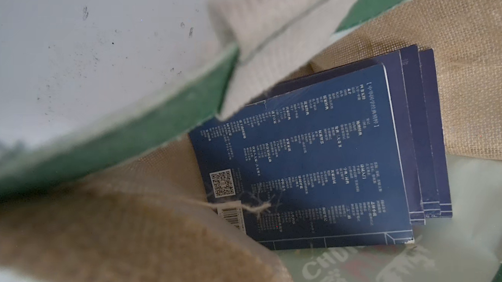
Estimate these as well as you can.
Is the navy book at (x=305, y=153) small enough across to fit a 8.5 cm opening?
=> no
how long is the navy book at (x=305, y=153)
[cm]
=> I'd say 17.8 cm.
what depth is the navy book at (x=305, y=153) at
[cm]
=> The camera is 21.4 cm from the navy book at (x=305, y=153).
